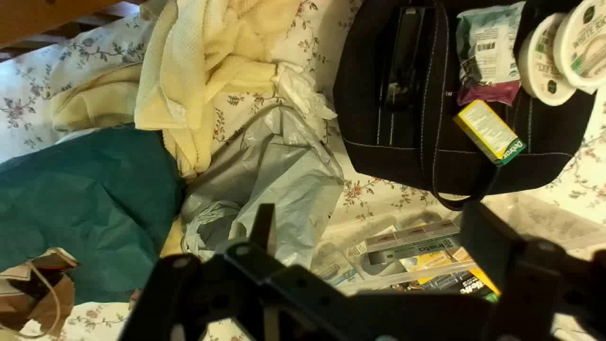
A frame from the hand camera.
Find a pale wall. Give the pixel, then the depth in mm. not in frame
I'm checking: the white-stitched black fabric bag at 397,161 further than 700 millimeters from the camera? no
